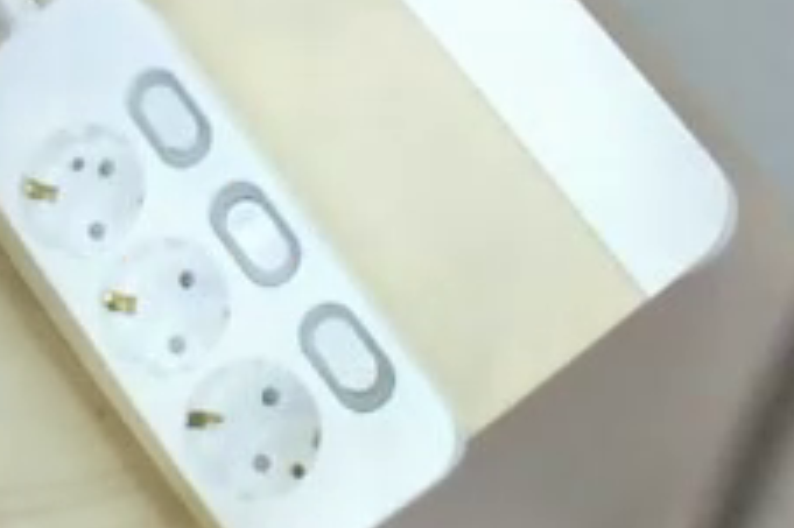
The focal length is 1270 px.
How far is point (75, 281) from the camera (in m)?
0.357
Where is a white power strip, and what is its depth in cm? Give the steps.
Position in the image: (257, 368)
Edges: (11, 37), (374, 525)
Apparent span = sqrt((374 - 11)^2 + (525 - 37)^2) = 608 px
Physical span: about 17.7 cm
Distance from the camera = focal length * physical span / apparent span = 1270 * 17.7 / 608 = 37.0 cm
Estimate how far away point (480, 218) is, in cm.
37.3
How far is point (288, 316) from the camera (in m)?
0.341
